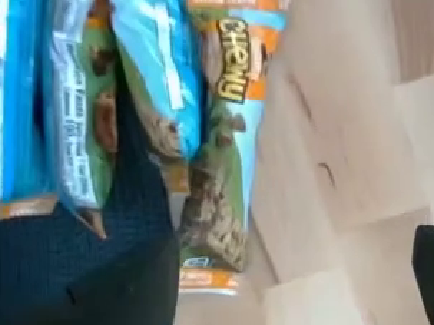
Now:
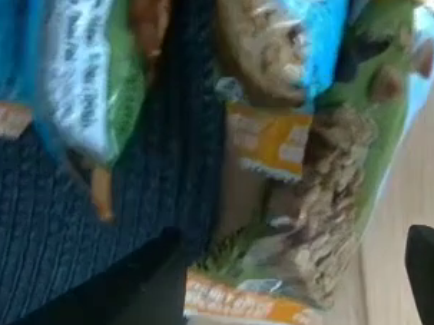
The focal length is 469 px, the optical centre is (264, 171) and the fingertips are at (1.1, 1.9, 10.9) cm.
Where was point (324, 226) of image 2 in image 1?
[214, 217]
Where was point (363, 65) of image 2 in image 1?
[211, 133]
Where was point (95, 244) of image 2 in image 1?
[103, 257]
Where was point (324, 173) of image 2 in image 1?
[207, 189]
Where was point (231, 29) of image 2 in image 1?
[146, 131]
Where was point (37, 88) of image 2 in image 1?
[57, 181]
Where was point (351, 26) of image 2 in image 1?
[206, 115]
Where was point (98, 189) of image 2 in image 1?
[96, 225]
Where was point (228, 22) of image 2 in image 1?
[144, 128]
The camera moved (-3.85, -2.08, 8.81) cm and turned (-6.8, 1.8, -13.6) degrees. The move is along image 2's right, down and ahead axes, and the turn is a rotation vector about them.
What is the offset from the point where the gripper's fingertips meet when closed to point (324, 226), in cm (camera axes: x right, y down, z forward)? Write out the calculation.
Match in image 1: (214, 217)
Lens distortion: small
Without the rotation = (214, 217) rotated by (6.8, -1.8, 13.6) degrees = (196, 147)
Parallax in x = 196 - 324 = -128 px
Pixels from centre = 196 - 264 = -68 px
Depth = (focal length * move right - pixels from centre * move ahead) / parallax = (469 * (-3.85) - (-68) * 8.81) / (-128) = (-1805.65 - (-599.08)) / (-128) = -1206.57 / (-128) = 9.4 cm
Right of the camera = (x - centre x) * depth / focal length = (324 - 264) * 9.4 / 469 = 1.2 cm
Down from the camera = (y - centre y) * depth / focal length = (226 - 171) * 9.4 / 469 = 1.1 cm
Offset = (right, down, depth) - fingertips = (1.2, 1.1, 9.4) - (1.1, 1.9, 10.9) = (0.1, -0.8, -1.5) cm
Is that point where the fingertips would close? maybe
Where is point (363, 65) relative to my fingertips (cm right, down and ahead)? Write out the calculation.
Match in image 1: (211, 133)
Lens distortion: small
Without the rotation = (211, 133) rotated by (6.8, -1.8, 13.6) degrees = (212, 63)
Parallax in x = 212 - 363 = -151 px
Pixels from centre = 212 - 264 = -52 px
Depth = (focal length * move right - pixels from centre * move ahead) / parallax = (469 * (-3.85) - (-52) * 8.81) / (-151) = (-1805.65 - (-458.12)) / (-151) = -1347.53 / (-151) = 8.9 cm
Right of the camera = (x - centre x) * depth / focal length = (363 - 264) * 8.9 / 469 = 1.9 cm
Down from the camera = (y - centre y) * depth / focal length = (65 - 171) * 8.9 / 469 = -2.0 cm
Offset = (right, down, depth) - fingertips = (1.9, -2.0, 8.9) - (1.1, 1.9, 10.9) = (0.8, -3.9, -2.0) cm
Is that point where the fingertips would close? no
